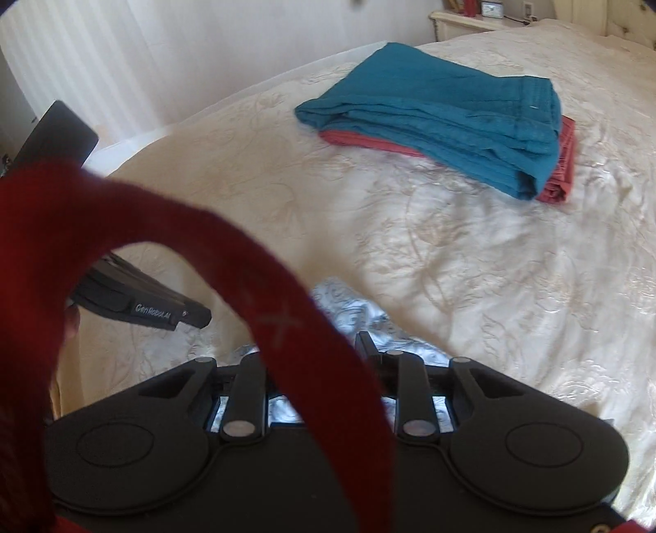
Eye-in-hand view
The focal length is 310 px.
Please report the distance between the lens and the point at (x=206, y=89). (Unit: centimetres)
96.0 cm.
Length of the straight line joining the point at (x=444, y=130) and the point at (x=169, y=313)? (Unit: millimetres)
287 mm.
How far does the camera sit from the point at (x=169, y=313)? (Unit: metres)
0.161 m.
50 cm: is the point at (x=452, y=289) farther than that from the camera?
No.
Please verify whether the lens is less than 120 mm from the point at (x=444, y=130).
No.
